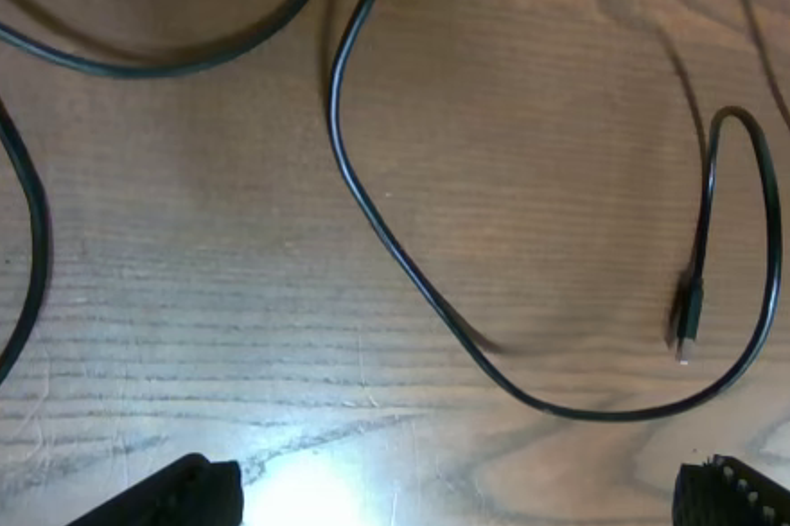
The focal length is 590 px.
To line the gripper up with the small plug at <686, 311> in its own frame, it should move 12.0 cm to the right and 7.7 cm down.
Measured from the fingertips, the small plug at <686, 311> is 24.8 cm away.
